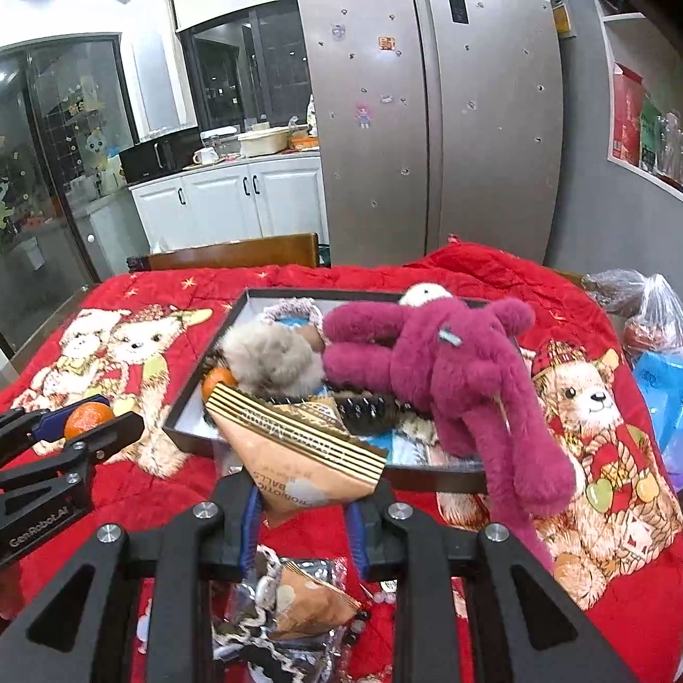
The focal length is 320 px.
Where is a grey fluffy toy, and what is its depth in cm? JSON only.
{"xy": [268, 356], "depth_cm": 26.5}
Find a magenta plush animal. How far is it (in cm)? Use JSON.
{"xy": [448, 359], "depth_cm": 19.8}
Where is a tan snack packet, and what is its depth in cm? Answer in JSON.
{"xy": [302, 465], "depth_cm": 8.7}
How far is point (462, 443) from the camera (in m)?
0.216
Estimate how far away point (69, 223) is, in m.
1.379
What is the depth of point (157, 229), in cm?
183.7
